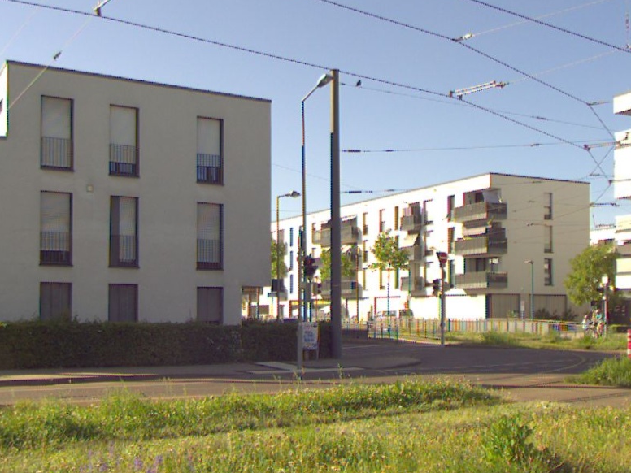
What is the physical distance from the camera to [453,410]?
1054cm

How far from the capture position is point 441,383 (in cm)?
1279

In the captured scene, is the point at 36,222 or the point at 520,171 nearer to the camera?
the point at 36,222

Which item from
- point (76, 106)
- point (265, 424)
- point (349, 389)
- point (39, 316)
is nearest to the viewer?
point (265, 424)

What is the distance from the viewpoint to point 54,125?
25485 millimetres

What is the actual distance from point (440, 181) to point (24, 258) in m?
56.6

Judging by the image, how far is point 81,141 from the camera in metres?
25.7

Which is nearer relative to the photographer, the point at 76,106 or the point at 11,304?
the point at 11,304

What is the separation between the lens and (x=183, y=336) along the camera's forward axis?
2310 centimetres

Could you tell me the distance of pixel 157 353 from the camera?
2265 cm

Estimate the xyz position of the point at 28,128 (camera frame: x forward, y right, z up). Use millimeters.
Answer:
(24798, -9020, 3248)

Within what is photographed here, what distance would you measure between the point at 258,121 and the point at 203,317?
8769 millimetres

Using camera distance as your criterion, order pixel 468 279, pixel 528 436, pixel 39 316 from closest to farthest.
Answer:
pixel 528 436 < pixel 39 316 < pixel 468 279

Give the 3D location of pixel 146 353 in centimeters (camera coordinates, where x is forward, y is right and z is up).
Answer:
(2237, -482, -320)

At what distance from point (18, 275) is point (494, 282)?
53298 mm

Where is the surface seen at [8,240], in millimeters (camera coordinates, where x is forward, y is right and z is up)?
(24176, -9511, -92)

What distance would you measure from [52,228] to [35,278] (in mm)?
1665

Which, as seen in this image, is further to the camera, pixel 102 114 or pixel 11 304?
pixel 102 114

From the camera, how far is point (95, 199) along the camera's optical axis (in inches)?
1018

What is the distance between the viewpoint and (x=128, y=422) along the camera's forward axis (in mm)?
9014

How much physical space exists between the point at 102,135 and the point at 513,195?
5296 centimetres

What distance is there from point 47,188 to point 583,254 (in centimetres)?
4728

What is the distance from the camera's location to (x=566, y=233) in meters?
76.2
